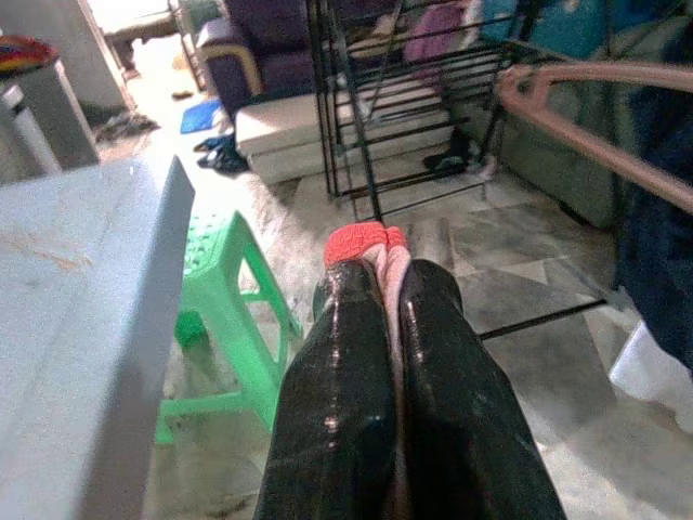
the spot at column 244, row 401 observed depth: 83 cm
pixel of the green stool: column 222, row 315
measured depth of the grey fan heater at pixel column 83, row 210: No grey fan heater in view
